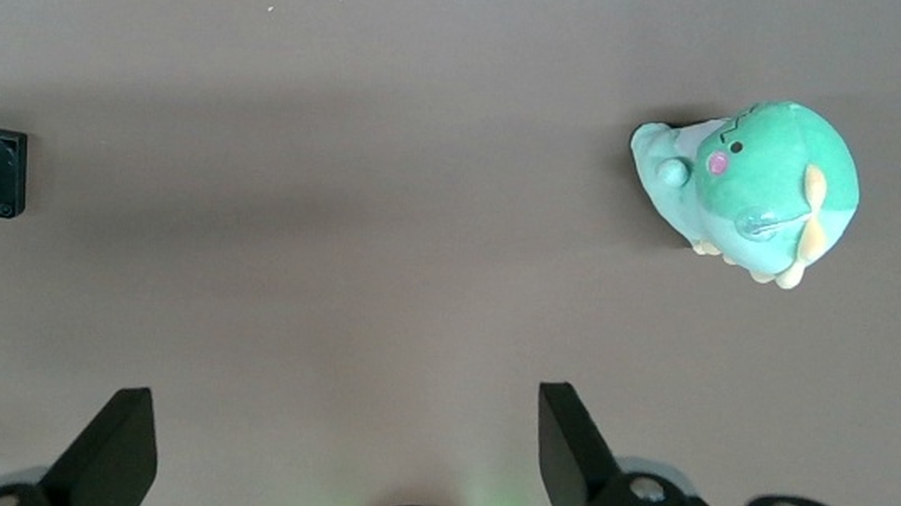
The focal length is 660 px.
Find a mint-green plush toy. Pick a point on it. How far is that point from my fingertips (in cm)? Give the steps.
Where the fingertips would meet: pixel (347, 397), depth: about 16.4 cm
Mint-green plush toy: pixel (760, 183), depth: about 44.2 cm
Ahead = object depth - fingertip depth = 44.2 - 16.4 = 27.8 cm
Right of the fingertips: about 26.3 cm
Down from the fingertips: about -4.4 cm
Distance = sqrt(ahead^2 + right^2 + down^2) = sqrt(27.8^2 + 26.3^2 + (-4.4)^2) = 38.5 cm
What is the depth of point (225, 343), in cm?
66.8
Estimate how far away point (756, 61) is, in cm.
58.6
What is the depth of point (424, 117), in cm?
60.5
